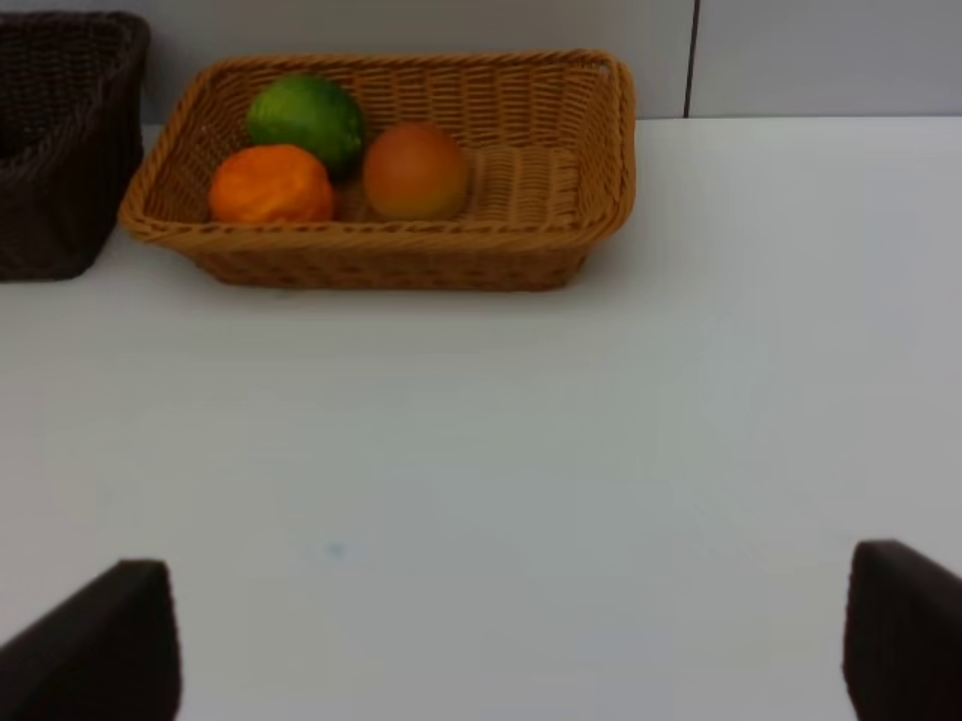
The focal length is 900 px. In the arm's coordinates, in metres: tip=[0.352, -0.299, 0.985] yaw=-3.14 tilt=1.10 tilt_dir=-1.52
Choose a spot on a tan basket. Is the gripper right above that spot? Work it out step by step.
Tan basket: at (378, 263)
Spot straight below the gripper: below the picture
Error right in the picture ≈ -0.086 m
Error up in the picture ≈ 0.337 m
Picture right, in the arm's axes = (cos(yaw), sin(yaw)) = (cos(-3.14), sin(-3.14)) = (-1.000, -0.002)
Picture up, in the arm's axes = (-sin(yaw), cos(yaw)) = (0.002, -1.000)
Move = error right * picture right + error up * picture up = -0.086 * (-1.000, -0.002) + 0.337 * (0.002, -1.000) = (0.087, -0.337) m
New position = tip + move = (0.352, -0.299) + (0.087, -0.337) = (0.439, -0.636) m
Distance to move = sqrt(0.087^2 + (-0.337)^2) = 0.348 m
Lined up (within 0.02 m)? 0.348 >= 0.02, so no
